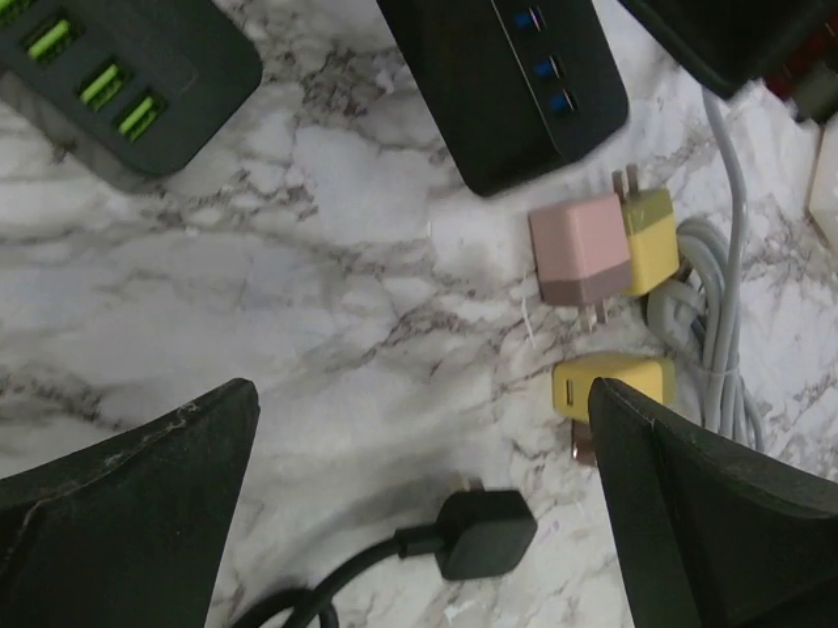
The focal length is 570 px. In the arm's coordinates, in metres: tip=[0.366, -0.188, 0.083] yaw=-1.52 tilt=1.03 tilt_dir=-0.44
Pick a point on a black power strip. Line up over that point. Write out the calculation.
Black power strip: at (130, 72)
Going straight down, the gripper lands at: (313, 371)
Gap right in the picture ≈ -0.063 m
Gap up in the picture ≈ 0.078 m
Picture right, in the arm's axes = (cos(yaw), sin(yaw)) = (cos(-1.52), sin(-1.52)) = (0.051, -0.999)
Picture up, in the arm's axes = (-sin(yaw), cos(yaw)) = (0.999, 0.051)
Move = gap right · picture right + gap up · picture up = -0.063 · (0.051, -0.999) + 0.078 · (0.999, 0.051) = (0.075, 0.067) m
New position = tip + move = (0.366, -0.188) + (0.075, 0.067) = (0.441, -0.121) m
Length of the move = √(0.075² + 0.067²) = 0.101 m
Lined up before the move (within 0.02 m)? 0.101 ≥ 0.02, so no
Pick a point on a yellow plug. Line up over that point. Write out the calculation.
Yellow plug: at (646, 373)
Going straight down, the gripper lands at: (313, 371)
Gap right in the picture ≈ 0.144 m
Gap up in the picture ≈ -0.007 m
Picture right, in the arm's axes = (cos(yaw), sin(yaw)) = (cos(-1.52), sin(-1.52)) = (0.051, -0.999)
Picture up, in the arm's axes = (-sin(yaw), cos(yaw)) = (0.999, 0.051)
Move = gap right · picture right + gap up · picture up = 0.144 · (0.051, -0.999) + (-0.007) · (0.999, 0.051) = (0.000, -0.144) m
New position = tip + move = (0.366, -0.188) + (0.000, -0.144) = (0.366, -0.332) m
Length of the move = √(0.000² + (-0.144)²) = 0.144 m
Lined up before the move (within 0.02 m)? 0.144 ≥ 0.02, so no
